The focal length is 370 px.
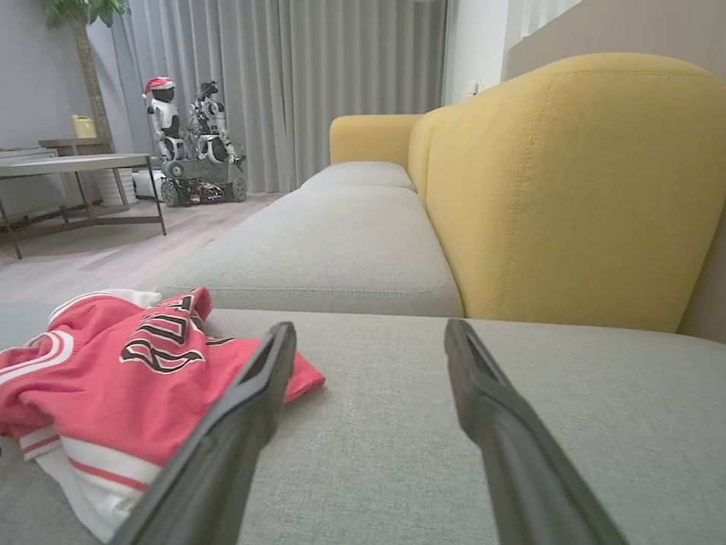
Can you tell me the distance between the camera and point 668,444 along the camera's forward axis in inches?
9.60

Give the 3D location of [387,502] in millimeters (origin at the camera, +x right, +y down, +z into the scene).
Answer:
(14, 133, 204)

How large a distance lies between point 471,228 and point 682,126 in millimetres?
309

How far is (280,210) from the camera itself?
1084 millimetres

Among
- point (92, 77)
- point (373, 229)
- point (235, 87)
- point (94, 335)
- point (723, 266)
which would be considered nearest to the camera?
point (94, 335)

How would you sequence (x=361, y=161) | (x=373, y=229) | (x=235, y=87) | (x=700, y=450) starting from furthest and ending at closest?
(x=235, y=87) > (x=361, y=161) > (x=373, y=229) > (x=700, y=450)

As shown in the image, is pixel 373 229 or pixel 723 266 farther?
pixel 373 229

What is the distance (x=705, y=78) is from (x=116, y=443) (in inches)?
27.65

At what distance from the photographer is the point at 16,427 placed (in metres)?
0.231

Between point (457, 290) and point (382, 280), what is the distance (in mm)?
154

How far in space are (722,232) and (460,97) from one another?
91.95 inches

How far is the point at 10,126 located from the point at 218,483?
3491 mm

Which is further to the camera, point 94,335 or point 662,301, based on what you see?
point 662,301

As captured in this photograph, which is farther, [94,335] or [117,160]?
[117,160]

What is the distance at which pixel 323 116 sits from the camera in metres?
3.579

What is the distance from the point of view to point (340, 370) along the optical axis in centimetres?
32.3

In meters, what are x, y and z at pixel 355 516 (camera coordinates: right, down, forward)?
(-0.004, 0.136, 0.196)

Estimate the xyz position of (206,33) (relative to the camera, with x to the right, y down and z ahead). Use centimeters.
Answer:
(-139.1, -211.4, 343.4)

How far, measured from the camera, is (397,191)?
1503 millimetres

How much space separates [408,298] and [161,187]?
10.509 feet

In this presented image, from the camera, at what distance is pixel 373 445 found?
243 mm

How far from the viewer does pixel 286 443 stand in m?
0.244

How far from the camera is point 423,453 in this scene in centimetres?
23.7
